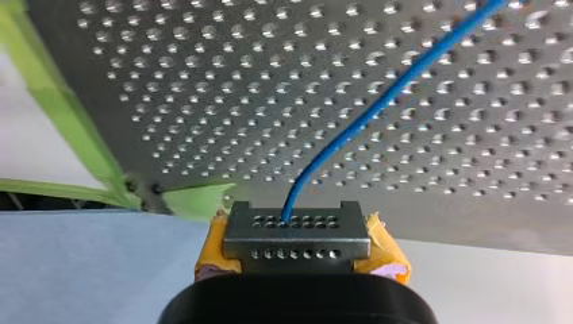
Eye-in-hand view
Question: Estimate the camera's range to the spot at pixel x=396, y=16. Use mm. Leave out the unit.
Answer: 219

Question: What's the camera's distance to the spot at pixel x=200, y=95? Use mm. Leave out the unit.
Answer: 294

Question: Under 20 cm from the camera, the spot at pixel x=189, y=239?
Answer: no

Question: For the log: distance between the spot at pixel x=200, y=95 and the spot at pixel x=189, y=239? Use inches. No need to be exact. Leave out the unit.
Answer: 8

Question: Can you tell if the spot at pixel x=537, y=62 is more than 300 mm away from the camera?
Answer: no

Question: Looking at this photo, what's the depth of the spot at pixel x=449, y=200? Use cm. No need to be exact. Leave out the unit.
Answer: 31

